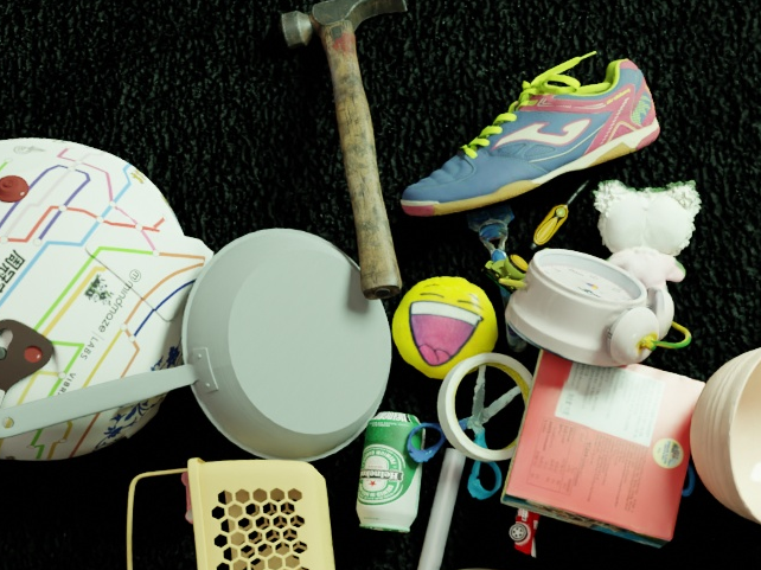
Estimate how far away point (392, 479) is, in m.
0.926
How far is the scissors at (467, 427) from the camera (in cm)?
95.1
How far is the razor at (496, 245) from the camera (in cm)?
98.9
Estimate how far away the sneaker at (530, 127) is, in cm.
97.5
